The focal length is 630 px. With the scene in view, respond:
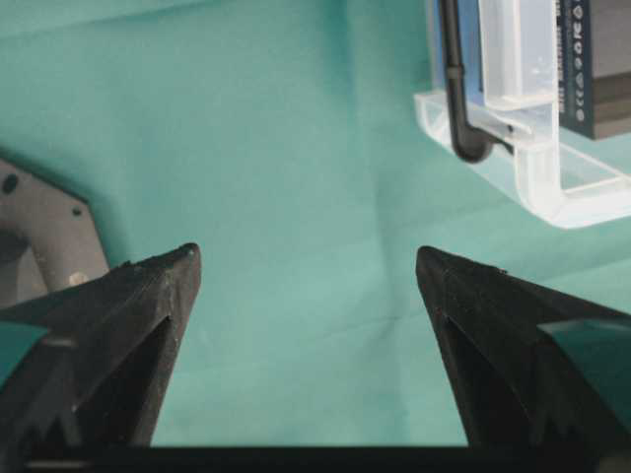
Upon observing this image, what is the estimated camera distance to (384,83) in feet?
1.37

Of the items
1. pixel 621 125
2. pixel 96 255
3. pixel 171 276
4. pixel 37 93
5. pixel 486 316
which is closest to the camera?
pixel 486 316

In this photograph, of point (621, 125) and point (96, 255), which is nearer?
point (621, 125)

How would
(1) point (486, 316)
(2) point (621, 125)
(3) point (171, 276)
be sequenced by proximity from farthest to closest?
1. (2) point (621, 125)
2. (3) point (171, 276)
3. (1) point (486, 316)

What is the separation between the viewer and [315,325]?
479 mm

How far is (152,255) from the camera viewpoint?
17.13 inches

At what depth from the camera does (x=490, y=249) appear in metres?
0.48

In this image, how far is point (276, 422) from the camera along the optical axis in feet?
1.66

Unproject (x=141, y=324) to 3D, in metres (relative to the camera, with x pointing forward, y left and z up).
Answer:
(0.121, 0.032, -0.018)

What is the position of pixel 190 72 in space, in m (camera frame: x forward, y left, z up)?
(0.394, 0.072, 0.100)

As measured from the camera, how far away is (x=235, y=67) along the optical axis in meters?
0.40

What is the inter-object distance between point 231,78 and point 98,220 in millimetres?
129

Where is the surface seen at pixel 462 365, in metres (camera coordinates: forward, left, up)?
(0.135, -0.034, -0.029)

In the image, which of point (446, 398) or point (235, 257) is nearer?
point (235, 257)

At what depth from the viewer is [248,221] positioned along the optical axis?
43.8 centimetres

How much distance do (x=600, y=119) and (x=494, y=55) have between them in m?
0.10

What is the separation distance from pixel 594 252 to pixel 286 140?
0.874 ft

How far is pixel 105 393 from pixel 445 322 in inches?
3.00

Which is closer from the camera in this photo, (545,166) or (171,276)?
(171,276)

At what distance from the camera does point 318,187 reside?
43.7cm

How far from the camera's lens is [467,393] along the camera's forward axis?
131 mm

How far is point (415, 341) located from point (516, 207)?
0.13 meters

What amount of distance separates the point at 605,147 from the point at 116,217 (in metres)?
0.31
